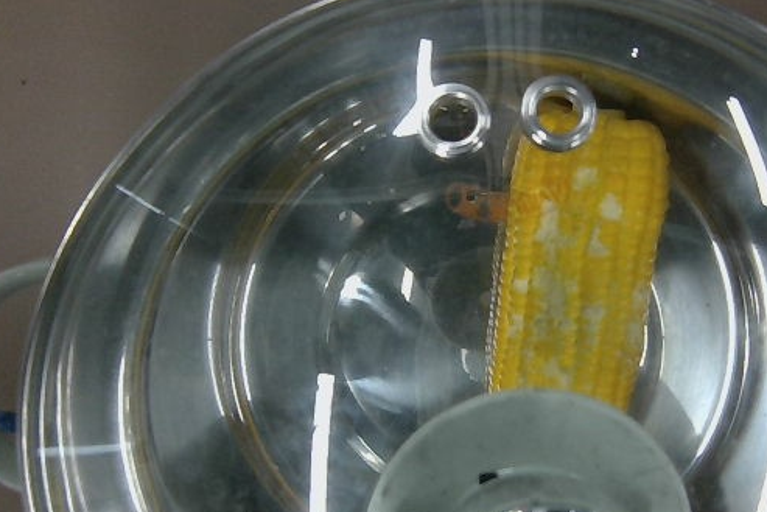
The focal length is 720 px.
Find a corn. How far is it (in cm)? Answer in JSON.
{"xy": [590, 204], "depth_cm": 21.7}
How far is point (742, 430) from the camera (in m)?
0.253
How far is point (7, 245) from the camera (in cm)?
31.4
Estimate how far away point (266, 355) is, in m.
0.261
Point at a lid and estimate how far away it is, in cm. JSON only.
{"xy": [265, 302], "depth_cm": 25.6}
